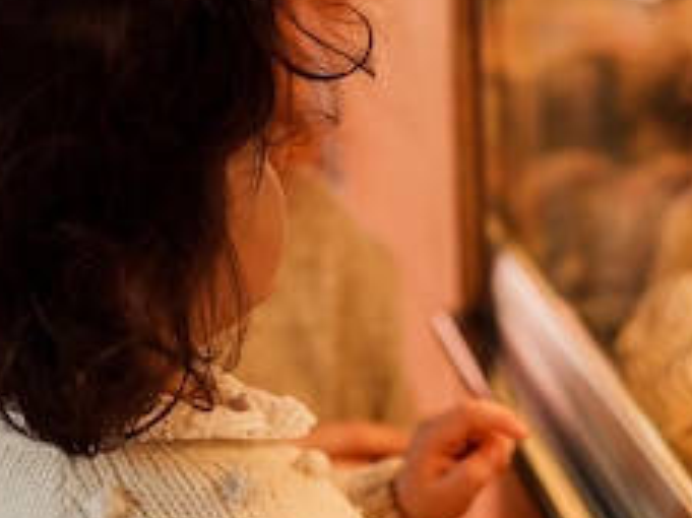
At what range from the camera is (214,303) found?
965mm

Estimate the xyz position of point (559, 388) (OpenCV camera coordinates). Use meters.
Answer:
(0.16, 0.10, 1.76)

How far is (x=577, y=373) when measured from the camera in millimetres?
1711

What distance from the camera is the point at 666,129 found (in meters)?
2.03

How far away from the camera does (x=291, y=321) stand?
5.30 feet

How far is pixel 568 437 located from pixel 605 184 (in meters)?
0.41

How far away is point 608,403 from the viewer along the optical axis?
1619 millimetres

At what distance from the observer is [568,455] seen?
1671 millimetres

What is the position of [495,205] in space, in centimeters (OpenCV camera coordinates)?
(14, -5, 212)

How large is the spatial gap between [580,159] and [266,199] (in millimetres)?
1126

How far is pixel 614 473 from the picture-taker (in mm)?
1571

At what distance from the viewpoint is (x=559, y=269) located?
6.50 ft

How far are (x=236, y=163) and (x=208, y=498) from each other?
149mm

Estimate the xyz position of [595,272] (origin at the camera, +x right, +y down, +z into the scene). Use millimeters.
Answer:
(212, 12, 1950)

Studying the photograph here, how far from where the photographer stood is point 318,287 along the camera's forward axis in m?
1.62

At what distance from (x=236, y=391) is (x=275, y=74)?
0.16m
